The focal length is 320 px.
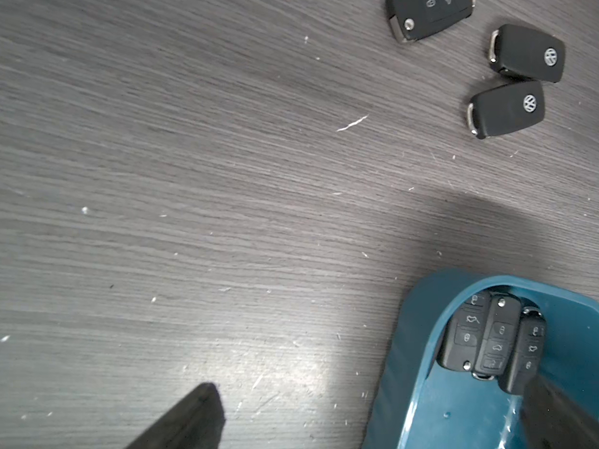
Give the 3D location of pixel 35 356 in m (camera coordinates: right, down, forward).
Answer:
(-0.137, 0.066, 0.208)

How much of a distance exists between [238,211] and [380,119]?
0.366ft

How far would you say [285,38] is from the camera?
207mm

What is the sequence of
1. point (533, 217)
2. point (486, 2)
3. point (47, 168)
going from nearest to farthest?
1. point (47, 168)
2. point (486, 2)
3. point (533, 217)

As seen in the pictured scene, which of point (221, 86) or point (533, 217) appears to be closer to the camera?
point (221, 86)

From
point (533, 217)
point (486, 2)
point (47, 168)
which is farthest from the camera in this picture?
point (533, 217)

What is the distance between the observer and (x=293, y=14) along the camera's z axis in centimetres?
20.6

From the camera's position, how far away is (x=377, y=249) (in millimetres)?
229

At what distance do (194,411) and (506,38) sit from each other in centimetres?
27.6

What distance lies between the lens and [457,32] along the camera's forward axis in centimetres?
22.2

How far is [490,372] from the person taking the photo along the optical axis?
0.742 feet

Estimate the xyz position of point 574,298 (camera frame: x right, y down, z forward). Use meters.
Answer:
(0.181, 0.046, 0.182)

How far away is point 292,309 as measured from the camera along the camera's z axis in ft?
0.737

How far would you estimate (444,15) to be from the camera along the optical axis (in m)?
0.203

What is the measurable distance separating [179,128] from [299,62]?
0.266ft

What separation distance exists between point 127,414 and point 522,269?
30.0 centimetres

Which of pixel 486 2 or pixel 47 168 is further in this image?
pixel 486 2

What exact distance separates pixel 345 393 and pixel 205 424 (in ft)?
0.539

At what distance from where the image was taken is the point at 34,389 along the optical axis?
0.210 meters

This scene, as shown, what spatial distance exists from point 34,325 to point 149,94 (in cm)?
13.1

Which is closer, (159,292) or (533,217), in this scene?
(159,292)

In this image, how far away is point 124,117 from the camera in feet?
0.660

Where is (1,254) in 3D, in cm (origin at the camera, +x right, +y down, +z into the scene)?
(-14.8, 1.4, 20.1)
